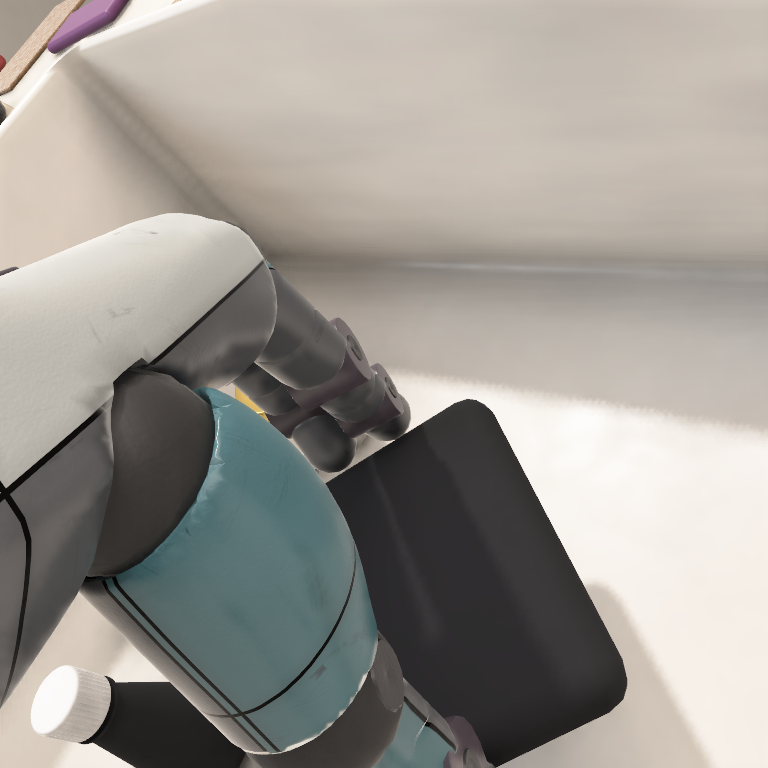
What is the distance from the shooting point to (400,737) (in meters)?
0.13

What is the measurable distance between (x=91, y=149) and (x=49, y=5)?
2831mm

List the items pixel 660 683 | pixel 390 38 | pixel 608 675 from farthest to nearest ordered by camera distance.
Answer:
pixel 390 38
pixel 660 683
pixel 608 675

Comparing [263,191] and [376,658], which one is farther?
[263,191]

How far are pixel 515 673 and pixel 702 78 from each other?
0.20 m

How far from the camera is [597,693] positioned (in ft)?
0.56

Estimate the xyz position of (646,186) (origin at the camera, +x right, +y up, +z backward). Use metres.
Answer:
(0.108, 0.082, -0.287)

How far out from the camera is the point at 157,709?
274mm

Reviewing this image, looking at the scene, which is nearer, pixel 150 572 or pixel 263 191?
pixel 150 572

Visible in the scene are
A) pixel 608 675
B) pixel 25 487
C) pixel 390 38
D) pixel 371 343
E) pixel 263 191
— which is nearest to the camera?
pixel 25 487

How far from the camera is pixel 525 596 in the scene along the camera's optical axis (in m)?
0.19

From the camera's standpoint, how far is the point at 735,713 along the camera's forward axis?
8.69 inches

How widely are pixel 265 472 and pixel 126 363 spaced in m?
0.03

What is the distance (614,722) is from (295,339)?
173mm

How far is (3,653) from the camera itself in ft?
0.24

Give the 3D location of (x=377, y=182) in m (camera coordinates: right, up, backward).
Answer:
(-0.003, 0.107, -0.370)

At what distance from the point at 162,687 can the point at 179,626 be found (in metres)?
0.22

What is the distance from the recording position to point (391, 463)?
0.784 ft

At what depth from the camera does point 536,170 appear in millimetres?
307

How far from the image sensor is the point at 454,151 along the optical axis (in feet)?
1.05

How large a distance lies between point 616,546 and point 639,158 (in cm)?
15.3

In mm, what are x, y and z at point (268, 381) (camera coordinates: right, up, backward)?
(-39, 1, -232)
